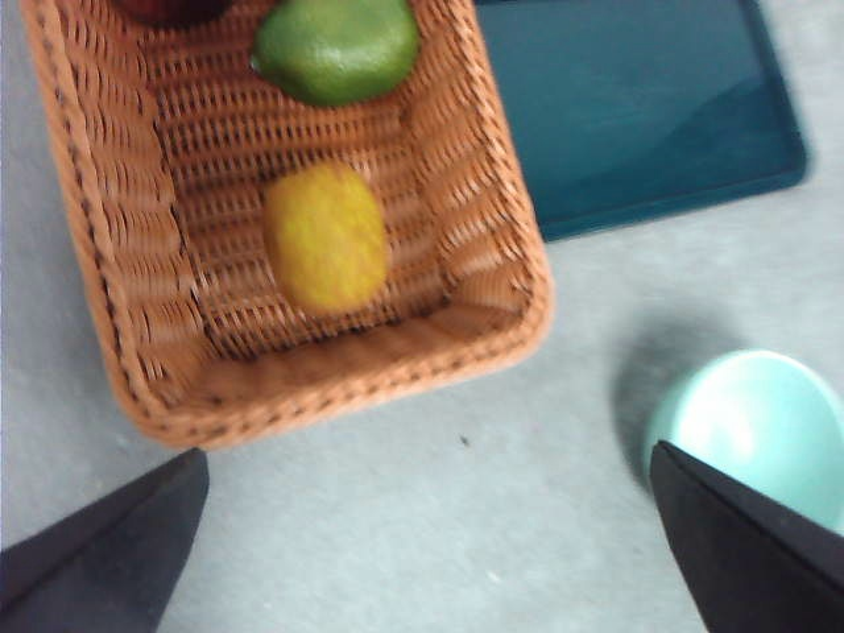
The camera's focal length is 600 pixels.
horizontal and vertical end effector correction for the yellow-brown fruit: left: 4.9 cm, then up: 1.0 cm
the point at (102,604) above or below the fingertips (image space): below
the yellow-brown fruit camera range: 26.8 cm
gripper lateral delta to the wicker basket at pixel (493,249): right: 2.9 cm
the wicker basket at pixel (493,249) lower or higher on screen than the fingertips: higher
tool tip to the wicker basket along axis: 18.5 cm
